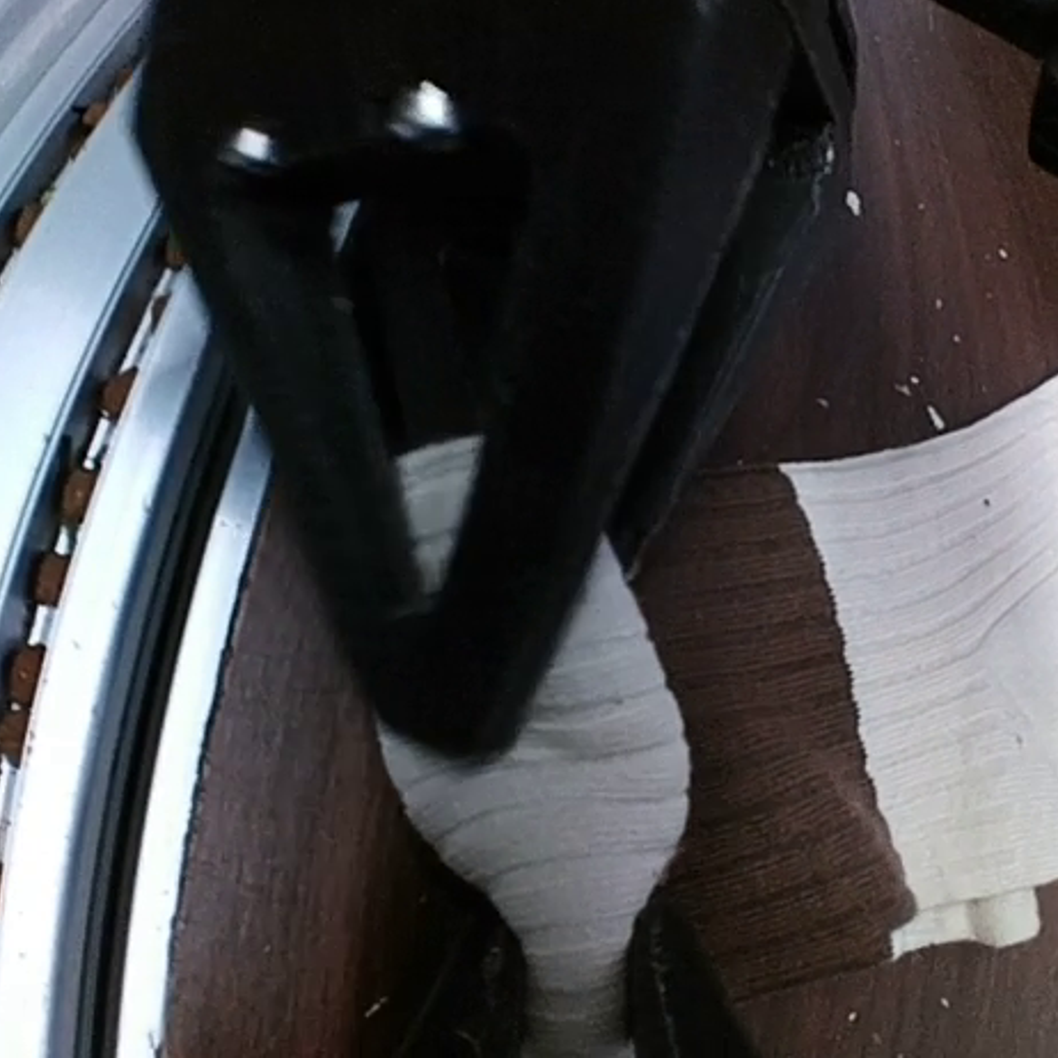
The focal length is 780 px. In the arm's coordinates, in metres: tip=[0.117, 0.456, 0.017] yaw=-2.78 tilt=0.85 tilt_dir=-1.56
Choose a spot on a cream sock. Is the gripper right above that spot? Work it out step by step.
Cream sock: pixel (566, 827)
Where the gripper would land: (576, 920)
Error right in the image ≈ -0.008 m
Error up in the image ≈ 0.014 m
Image right, in the arm's axes = (cos(yaw), sin(yaw)) = (cos(-2.78), sin(-2.78)) = (-0.935, -0.354)
Image up, in the arm's axes = (-sin(yaw), cos(yaw)) = (0.354, -0.935)
Move = error right × image right + error up × image up = -0.008 × (-0.935, -0.354) + 0.014 × (0.354, -0.935) = (0.012, -0.010) m
Goal = tip + move = (0.117, 0.456) + (0.012, -0.010) = (0.129, 0.446) m
Length of the move = √(0.012² + (-0.010)²) = 0.016 m
Lined up (within 0.02 m)? 0.016 < 0.02, so yes
